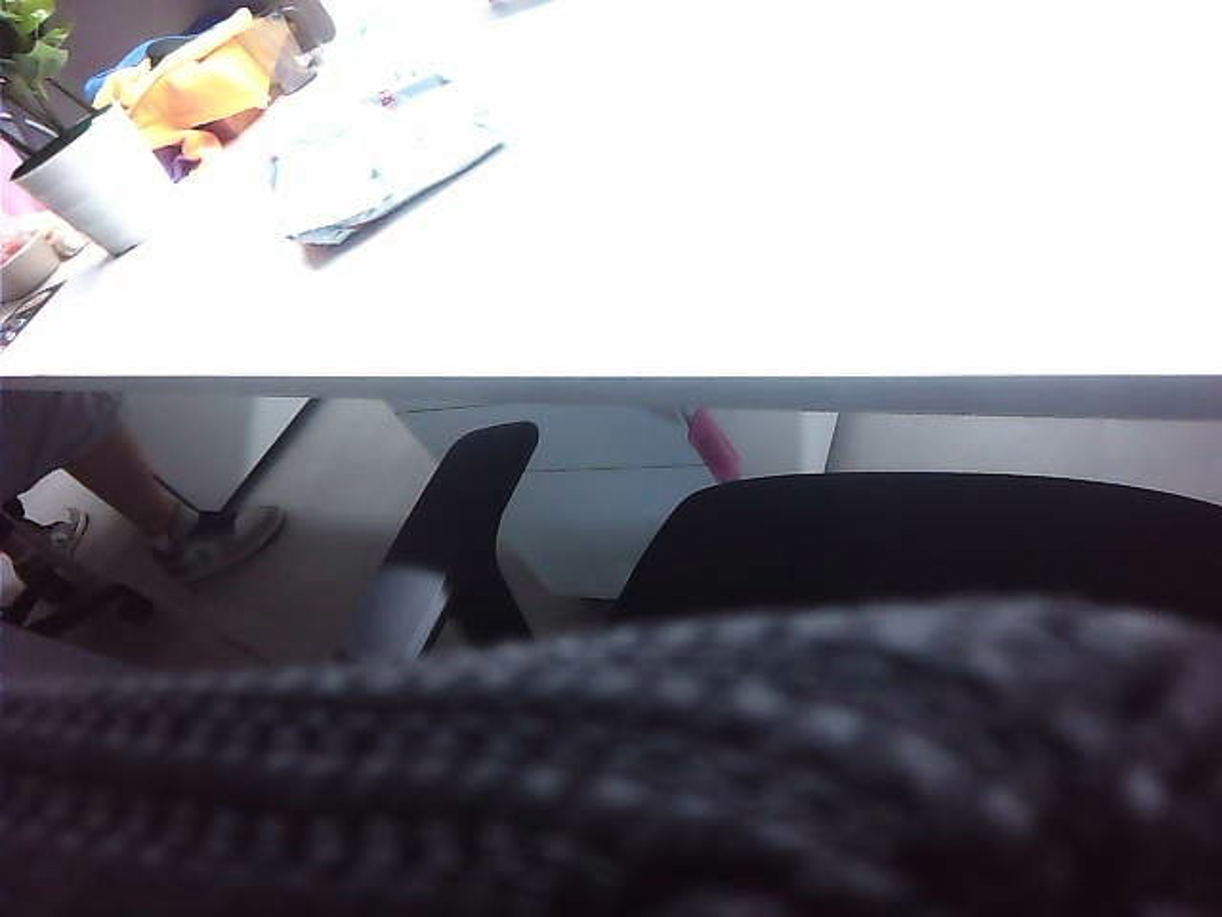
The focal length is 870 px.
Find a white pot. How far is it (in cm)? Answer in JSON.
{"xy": [104, 182], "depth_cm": 111.6}
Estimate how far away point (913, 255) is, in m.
0.422
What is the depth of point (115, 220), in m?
1.144
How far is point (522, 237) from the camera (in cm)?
63.2
